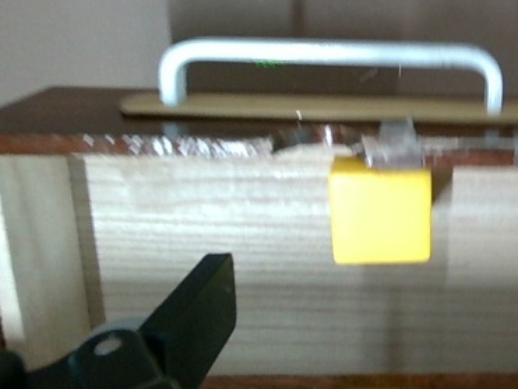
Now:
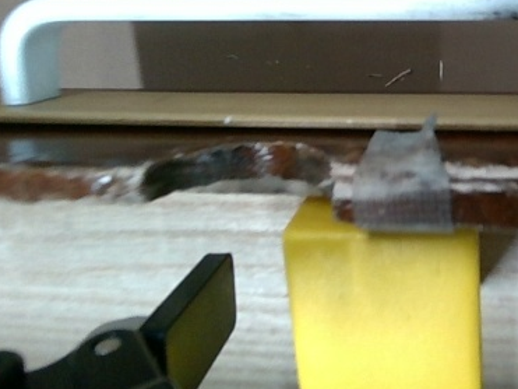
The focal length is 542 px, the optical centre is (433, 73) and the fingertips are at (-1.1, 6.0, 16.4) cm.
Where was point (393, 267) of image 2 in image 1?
[387, 189]
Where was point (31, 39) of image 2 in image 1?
[182, 68]
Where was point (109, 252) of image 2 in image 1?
[196, 191]
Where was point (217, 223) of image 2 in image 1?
[267, 172]
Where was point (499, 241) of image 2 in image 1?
[441, 182]
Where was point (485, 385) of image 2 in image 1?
[431, 257]
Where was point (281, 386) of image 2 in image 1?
[303, 273]
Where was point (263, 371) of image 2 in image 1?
[292, 264]
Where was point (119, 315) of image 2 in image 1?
[199, 231]
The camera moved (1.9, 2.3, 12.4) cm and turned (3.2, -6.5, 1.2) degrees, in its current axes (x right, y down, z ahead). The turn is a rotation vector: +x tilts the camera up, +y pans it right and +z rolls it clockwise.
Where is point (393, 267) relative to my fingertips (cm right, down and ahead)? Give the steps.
In image 1: (387, 189)
Lens distortion: small
Without the rotation = (387, 189) rotated by (-3.2, 6.5, -1.2) degrees = (451, 221)
Disparity in x = 451 - 393 = 58 px
Pixels from centre = 451 - 433 = 18 px
Depth = (focal length * move right - pixels from centre * move ahead) / disparity = (542 * 1.9 - 18 * 12.4) / 58 = (1029.8 - 223.2) / 58 = 806.6 / 58 = 13.9 cm
Right of the camera = (x - centre x) * depth / focal length = (393 - 433) * 13.9 / 542 = -1.0 cm
Down from the camera = (y - centre y) * depth / focal length = (267 - 73) * 13.9 / 542 = 5.0 cm
Offset = (right, down, depth) - fingertips = (-1.0, 5.0, 13.9) - (-1.1, 6.0, 16.4) = (0.1, -1.0, -2.5) cm
Is that point where the fingertips would close? maybe
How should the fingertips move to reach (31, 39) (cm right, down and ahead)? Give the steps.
In image 1: (182, 68)
Lens distortion: small
Without the rotation = (182, 68) rotated by (-3.2, 6.5, -1.2) degrees = (253, 102)
Disparity in x = 253 - 31 = 222 px
Pixels from centre = 253 - 433 = -180 px
Depth = (focal length * move right - pixels from centre * move ahead) / disparity = (542 * 1.9 - (-180) * 12.4) / 222 = (1029.8 - (-2232)) / 222 = 3261.8 / 222 = 14.7 cm
Right of the camera = (x - centre x) * depth / focal length = (31 - 433) * 14.7 / 542 = -10.9 cm
Down from the camera = (y - centre y) * depth / focal length = (39 - 73) * 14.7 / 542 = -0.9 cm
Offset = (right, down, depth) - fingertips = (-10.9, -0.9, 14.7) - (-1.1, 6.0, 16.4) = (-9.8, -6.9, -1.7) cm
Is that point where the fingertips would close? no
